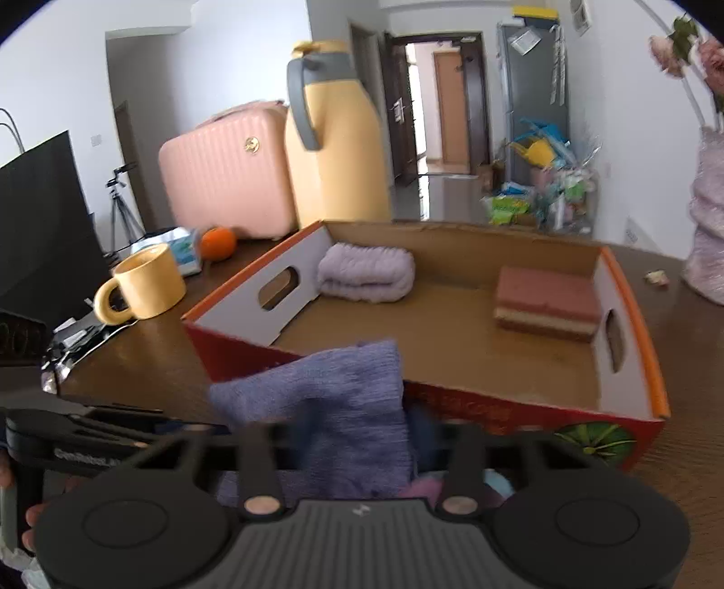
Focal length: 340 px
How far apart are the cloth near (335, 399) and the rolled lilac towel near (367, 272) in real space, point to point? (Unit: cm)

Approximately 20.4 cm.

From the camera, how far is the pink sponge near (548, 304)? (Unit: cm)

Estimated at 26.8 cm.

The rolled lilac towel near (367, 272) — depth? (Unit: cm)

Somewhere near 33.8 cm.

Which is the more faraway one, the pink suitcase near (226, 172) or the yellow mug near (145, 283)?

The farther one is the pink suitcase.

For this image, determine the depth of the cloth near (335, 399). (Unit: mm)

The depth is 155 mm.

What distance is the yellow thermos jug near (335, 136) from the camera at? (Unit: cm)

It's 37.3 cm away.

